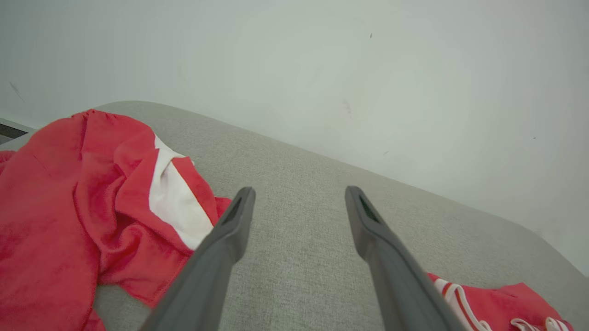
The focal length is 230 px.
Query: Along the viewing direction, how far away is point (334,235)? A rough figure will do.
Result: The camera is 25 cm from point (334,235).
Query: So how far away from us is point (359,216) in this picture? A rough figure will do.
Result: It's about 8 cm away.
Query: Point (95,236) closer than 5.7 cm to the lens?
Result: no
